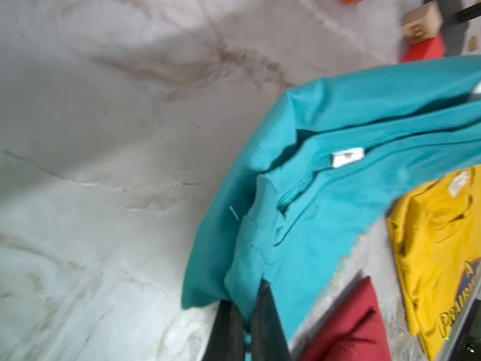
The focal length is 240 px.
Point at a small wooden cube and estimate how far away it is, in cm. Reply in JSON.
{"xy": [422, 22], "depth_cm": 28.6}
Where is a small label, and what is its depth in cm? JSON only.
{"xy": [347, 156], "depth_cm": 14.9}
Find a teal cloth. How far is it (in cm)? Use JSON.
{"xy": [400, 111], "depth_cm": 13.4}
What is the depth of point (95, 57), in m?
0.13
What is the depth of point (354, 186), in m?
0.17
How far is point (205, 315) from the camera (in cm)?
16.4
